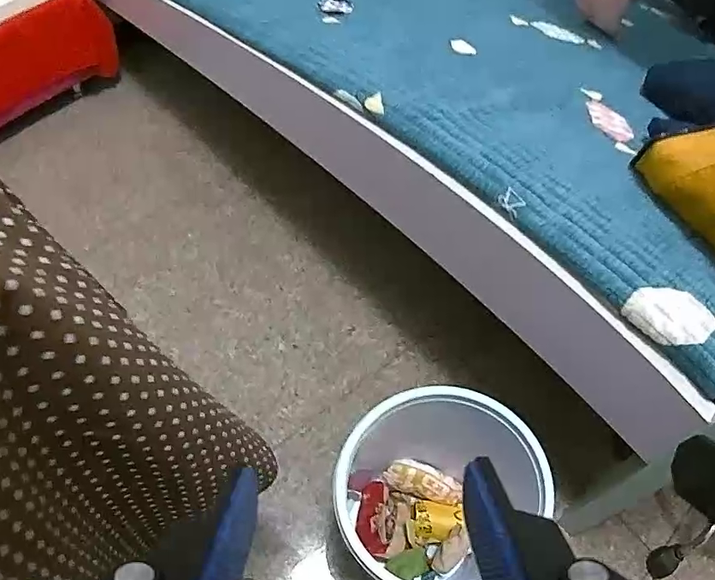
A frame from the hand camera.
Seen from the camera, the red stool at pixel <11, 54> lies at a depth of 1053 mm.
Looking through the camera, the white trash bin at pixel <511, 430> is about 581 mm away.
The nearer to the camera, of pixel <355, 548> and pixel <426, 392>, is pixel <355, 548>.
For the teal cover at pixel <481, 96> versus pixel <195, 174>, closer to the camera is the teal cover at pixel <481, 96>.
